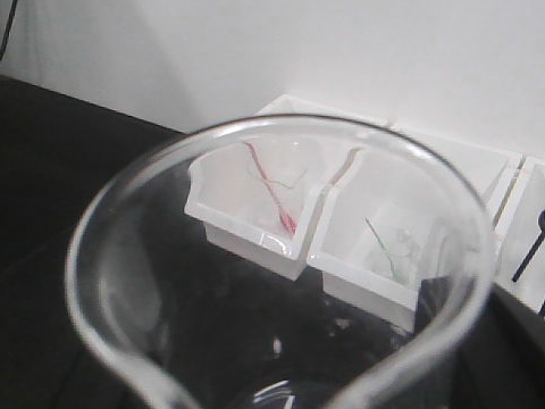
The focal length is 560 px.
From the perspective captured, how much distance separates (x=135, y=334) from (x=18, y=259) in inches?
23.99

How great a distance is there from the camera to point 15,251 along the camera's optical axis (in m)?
0.665

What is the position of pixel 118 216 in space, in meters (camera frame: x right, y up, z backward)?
(-0.030, -0.002, -0.110)

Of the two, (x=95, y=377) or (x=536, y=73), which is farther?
(x=536, y=73)

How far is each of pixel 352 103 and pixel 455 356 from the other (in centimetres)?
64.8

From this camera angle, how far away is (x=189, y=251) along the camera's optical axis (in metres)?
0.125

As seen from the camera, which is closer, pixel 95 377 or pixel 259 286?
pixel 95 377

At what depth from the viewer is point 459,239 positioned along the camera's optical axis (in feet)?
0.350

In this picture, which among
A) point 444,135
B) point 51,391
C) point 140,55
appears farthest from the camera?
point 140,55

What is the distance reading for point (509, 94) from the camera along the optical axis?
1.996ft

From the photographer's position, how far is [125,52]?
88.8 cm

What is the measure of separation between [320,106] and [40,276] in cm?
39.8

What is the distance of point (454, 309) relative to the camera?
9.4 centimetres

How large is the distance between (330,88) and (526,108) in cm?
24.0

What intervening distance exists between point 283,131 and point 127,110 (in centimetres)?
87.4

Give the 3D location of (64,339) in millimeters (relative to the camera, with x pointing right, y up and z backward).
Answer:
(-209, -135, -588)

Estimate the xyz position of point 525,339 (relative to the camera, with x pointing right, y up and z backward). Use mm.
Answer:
(40, -21, -90)

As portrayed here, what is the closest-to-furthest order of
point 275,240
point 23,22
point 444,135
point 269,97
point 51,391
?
point 51,391 < point 275,240 < point 444,135 < point 269,97 < point 23,22

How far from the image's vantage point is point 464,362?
0.299 ft

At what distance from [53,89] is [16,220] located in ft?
1.298

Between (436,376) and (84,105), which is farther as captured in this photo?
(84,105)

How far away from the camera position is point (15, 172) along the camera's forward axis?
0.805m

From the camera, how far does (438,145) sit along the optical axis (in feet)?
2.207
